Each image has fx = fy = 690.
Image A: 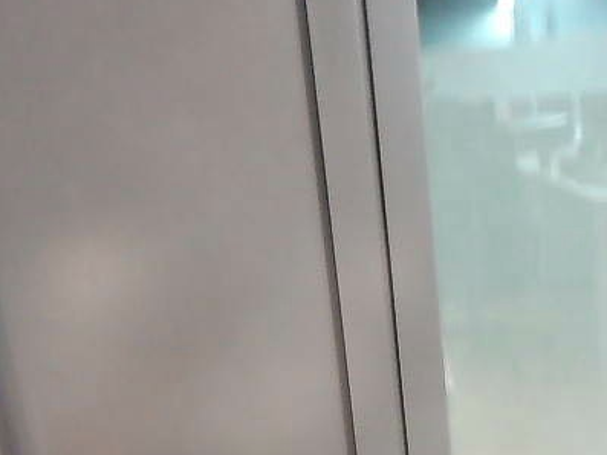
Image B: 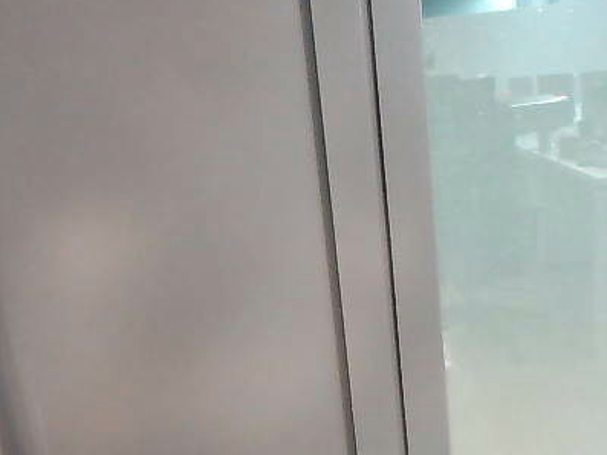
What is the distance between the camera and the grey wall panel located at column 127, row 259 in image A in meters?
0.378 m

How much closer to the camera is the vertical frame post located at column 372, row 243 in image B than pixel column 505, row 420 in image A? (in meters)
0.067 m

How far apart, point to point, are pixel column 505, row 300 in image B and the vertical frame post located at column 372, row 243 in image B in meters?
0.108 m

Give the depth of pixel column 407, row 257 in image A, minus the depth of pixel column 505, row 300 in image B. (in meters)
-0.060 m

